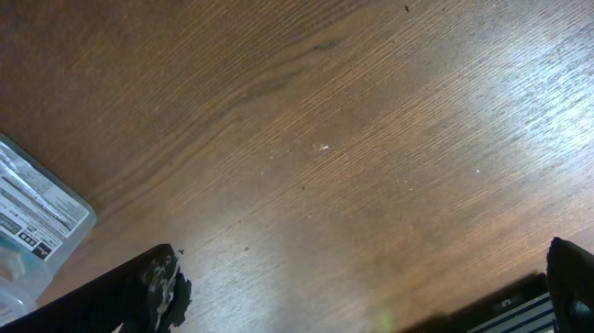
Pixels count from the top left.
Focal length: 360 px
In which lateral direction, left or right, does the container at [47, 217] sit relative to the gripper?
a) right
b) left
b
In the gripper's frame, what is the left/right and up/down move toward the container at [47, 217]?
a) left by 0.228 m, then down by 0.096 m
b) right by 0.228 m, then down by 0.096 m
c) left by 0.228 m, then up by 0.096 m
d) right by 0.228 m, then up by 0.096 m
a
